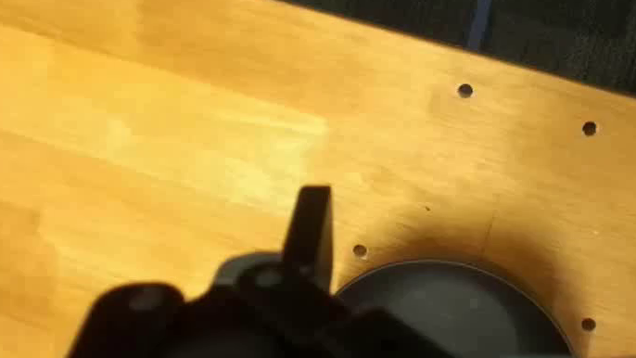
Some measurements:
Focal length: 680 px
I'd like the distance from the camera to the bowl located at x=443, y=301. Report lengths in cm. 46.6 cm
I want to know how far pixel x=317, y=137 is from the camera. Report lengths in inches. 18.5 in
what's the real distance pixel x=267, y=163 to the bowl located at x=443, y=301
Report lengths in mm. 155 mm
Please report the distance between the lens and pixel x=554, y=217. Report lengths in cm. 43.0 cm
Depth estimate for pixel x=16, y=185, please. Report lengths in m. 0.558 m
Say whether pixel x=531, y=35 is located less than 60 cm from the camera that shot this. no
